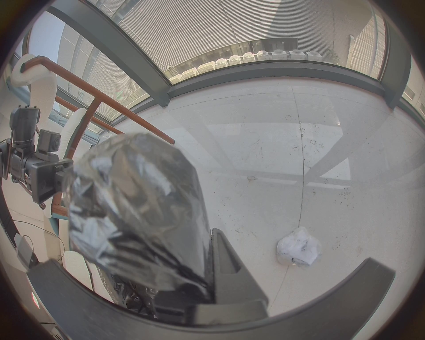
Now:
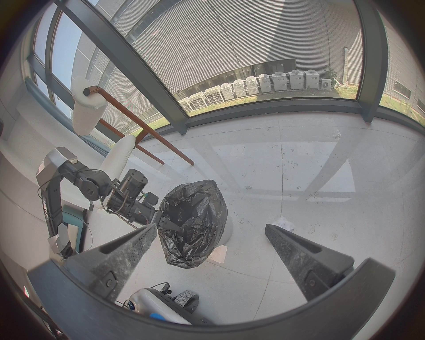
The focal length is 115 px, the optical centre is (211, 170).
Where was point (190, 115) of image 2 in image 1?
[173, 82]
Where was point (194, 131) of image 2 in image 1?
[178, 101]
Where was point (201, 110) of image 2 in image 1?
[188, 75]
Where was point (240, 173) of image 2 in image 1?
[238, 155]
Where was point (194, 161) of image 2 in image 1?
[176, 139]
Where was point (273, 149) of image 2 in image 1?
[287, 121]
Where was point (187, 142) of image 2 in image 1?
[169, 115]
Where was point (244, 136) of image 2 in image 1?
[245, 103]
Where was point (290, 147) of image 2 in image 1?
[311, 121]
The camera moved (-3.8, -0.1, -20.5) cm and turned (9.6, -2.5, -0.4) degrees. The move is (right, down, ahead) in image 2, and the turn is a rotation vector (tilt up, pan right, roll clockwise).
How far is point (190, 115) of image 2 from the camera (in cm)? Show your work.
Match in image 1: (173, 82)
Lens distortion: too large to triangulate
Depth ≈ 99.1 cm
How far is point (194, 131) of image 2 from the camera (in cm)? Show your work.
Match in image 1: (178, 101)
Lens distortion: too large to triangulate
Depth ≈ 96.7 cm
